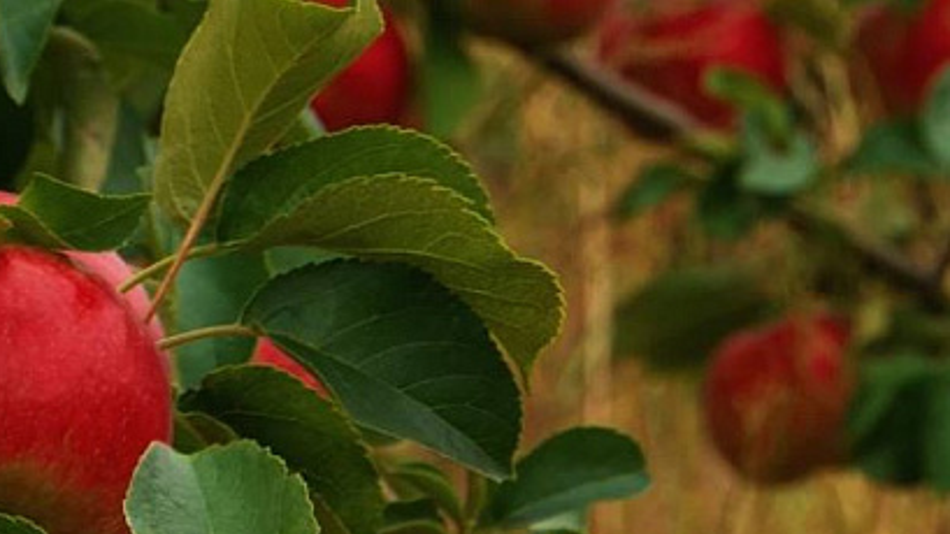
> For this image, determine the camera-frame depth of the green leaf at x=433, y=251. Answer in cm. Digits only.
91.7
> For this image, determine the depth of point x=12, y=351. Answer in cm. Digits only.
89.2
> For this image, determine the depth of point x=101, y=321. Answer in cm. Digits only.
90.8
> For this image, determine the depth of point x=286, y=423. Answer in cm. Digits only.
95.9
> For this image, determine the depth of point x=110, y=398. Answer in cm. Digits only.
90.0
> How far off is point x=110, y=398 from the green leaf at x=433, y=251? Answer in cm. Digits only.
8.1
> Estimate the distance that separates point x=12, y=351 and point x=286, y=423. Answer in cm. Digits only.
9.1
